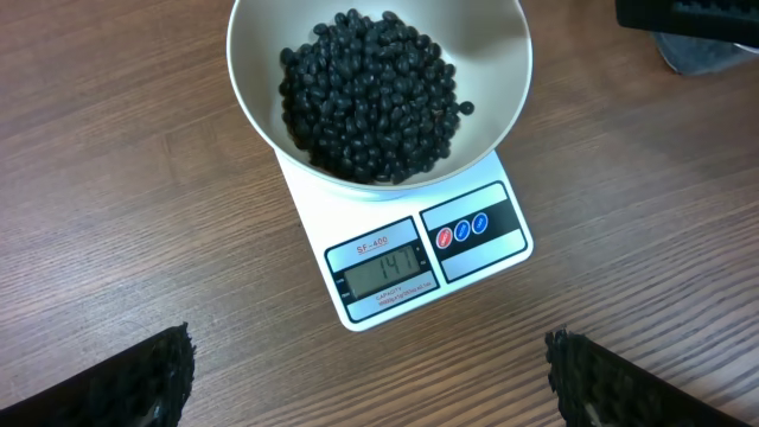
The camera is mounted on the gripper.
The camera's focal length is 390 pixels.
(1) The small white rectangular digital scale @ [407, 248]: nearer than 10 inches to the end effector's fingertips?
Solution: yes
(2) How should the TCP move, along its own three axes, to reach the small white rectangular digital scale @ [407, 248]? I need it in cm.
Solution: 1.9 centimetres right; 7.0 centimetres down; 16.5 centimetres forward
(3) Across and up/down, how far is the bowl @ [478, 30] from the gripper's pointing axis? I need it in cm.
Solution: 6.5 centimetres right; 7.0 centimetres up
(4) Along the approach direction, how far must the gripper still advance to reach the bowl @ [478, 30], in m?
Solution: 0.209 metres
